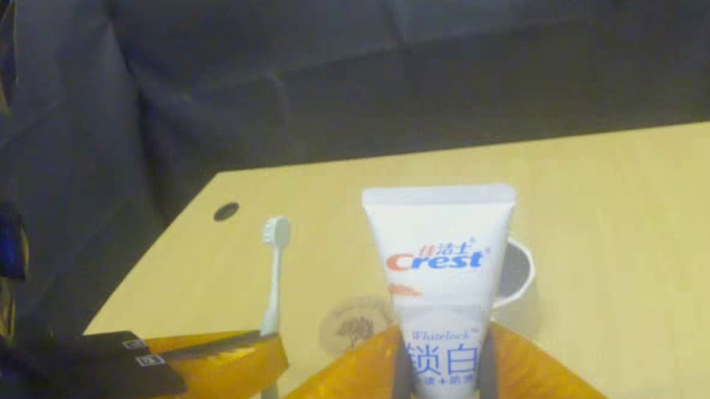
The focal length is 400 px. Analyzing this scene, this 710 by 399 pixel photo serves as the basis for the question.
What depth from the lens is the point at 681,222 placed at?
310 mm

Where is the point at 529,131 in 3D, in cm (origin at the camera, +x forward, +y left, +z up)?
(58.5, -28.6, 12.5)

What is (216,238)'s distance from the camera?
0.601 m

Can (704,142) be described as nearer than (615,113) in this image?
Yes

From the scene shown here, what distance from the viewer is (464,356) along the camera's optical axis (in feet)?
0.391

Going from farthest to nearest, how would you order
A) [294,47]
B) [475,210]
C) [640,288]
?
[294,47] > [640,288] > [475,210]

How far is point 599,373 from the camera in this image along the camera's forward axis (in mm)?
239

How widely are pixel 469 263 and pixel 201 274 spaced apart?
51.0 centimetres

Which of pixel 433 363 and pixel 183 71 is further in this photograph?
pixel 183 71

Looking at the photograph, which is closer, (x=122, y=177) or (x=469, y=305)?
(x=469, y=305)

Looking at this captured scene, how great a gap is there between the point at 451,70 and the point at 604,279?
1.415 ft

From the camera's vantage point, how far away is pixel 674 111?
448mm

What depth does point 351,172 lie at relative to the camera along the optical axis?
25.13 inches

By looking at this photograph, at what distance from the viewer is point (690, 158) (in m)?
0.372

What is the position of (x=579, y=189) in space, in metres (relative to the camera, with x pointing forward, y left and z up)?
(0.421, -0.273, 0.008)

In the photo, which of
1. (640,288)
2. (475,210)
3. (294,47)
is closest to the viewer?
(475,210)

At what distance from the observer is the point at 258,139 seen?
86.0 centimetres

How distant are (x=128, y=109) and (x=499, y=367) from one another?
3.347ft

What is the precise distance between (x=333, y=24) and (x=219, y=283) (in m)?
0.500

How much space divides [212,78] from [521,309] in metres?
0.814

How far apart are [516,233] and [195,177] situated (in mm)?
816

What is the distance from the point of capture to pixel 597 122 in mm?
521

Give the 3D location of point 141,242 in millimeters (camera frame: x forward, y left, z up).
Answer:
(977, 613, -152)
